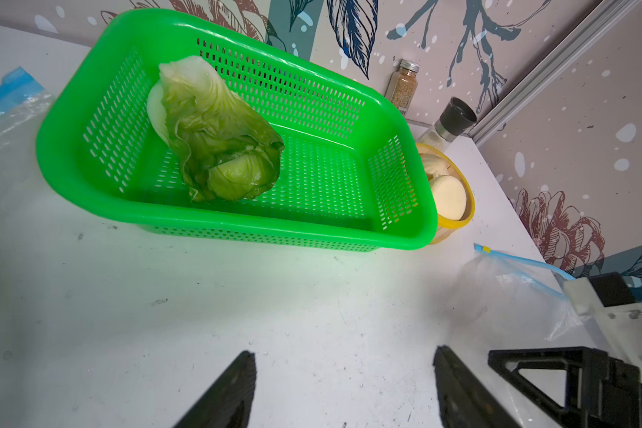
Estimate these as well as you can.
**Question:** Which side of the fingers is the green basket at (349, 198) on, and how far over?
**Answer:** 13mm right

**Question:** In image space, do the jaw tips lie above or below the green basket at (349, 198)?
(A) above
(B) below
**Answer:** B

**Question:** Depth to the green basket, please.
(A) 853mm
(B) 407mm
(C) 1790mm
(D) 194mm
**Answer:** B

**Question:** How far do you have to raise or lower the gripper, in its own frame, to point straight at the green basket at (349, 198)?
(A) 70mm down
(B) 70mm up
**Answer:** A

